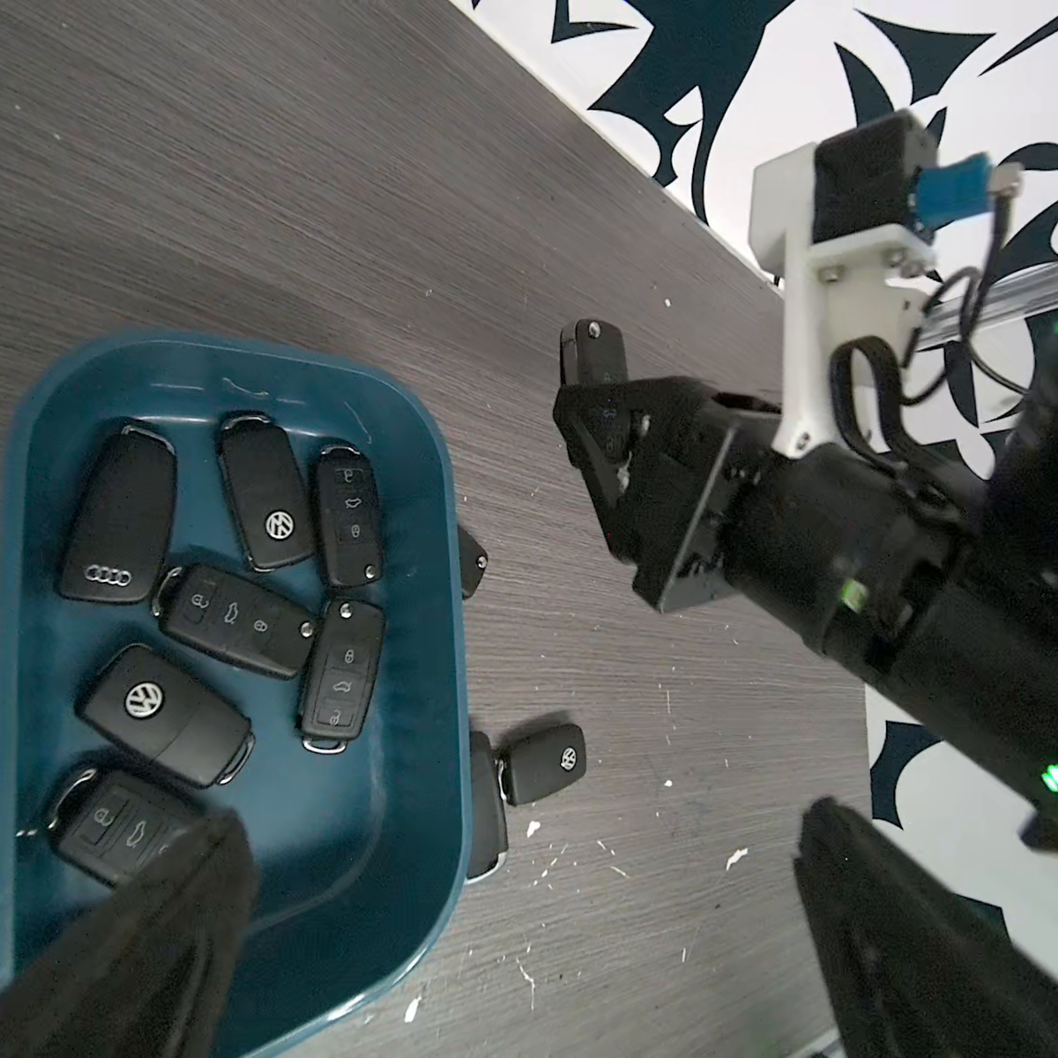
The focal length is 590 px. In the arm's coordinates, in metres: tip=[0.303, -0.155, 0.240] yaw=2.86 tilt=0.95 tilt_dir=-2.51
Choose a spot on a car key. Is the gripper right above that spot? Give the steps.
Car key: at (147, 703)
Where the gripper would land: (201, 732)
Error right in the picture ≈ -0.021 m
Error up in the picture ≈ 0.013 m
Picture right, in the arm's axes = (cos(yaw), sin(yaw)) = (cos(2.86), sin(2.86)) = (-0.961, 0.278)
Picture up, in the arm's axes = (-sin(yaw), cos(yaw)) = (-0.278, -0.961)
Move = error right * picture right + error up * picture up = -0.021 * (-0.961, 0.278) + 0.013 * (-0.278, -0.961) = (0.017, -0.018) m
Target = tip + move = (0.303, -0.155) + (0.017, -0.018) = (0.320, -0.173) m
Length of the move = sqrt(0.017^2 + (-0.018)^2) = 0.025 m
Lined up (within 0.02 m)? 0.025 >= 0.02, so no
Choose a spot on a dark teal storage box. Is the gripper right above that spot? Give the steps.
Dark teal storage box: at (353, 821)
Where the gripper would land: (201, 732)
Error right in the picture ≈ 0.078 m
Error up in the picture ≈ -0.046 m
Picture right, in the arm's axes = (cos(yaw), sin(yaw)) = (cos(2.86), sin(2.86)) = (-0.961, 0.278)
Picture up, in the arm's axes = (-sin(yaw), cos(yaw)) = (-0.278, -0.961)
Move = error right * picture right + error up * picture up = 0.078 * (-0.961, 0.278) + (-0.046) * (-0.278, -0.961) = (-0.062, 0.066) m
Target = tip + move = (0.303, -0.155) + (-0.062, 0.066) = (0.241, -0.089) m
Length of the move = sqrt((-0.062)^2 + 0.066^2) = 0.091 m
Lined up (within 0.02 m)? 0.091 >= 0.02, so no
